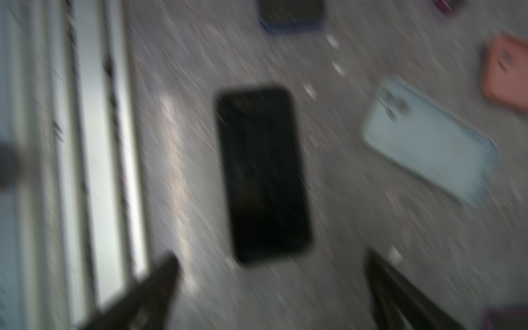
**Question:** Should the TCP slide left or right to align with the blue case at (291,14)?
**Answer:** right

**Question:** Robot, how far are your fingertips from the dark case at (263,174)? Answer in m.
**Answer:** 0.088

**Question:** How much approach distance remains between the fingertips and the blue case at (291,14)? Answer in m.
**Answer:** 0.172

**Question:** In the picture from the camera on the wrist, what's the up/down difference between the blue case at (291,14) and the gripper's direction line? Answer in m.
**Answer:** 0.125 up

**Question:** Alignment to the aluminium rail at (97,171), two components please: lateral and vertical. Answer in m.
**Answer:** 0.148 to the left, 0.006 up

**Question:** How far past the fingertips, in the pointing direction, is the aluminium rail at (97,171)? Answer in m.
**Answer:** 0.078

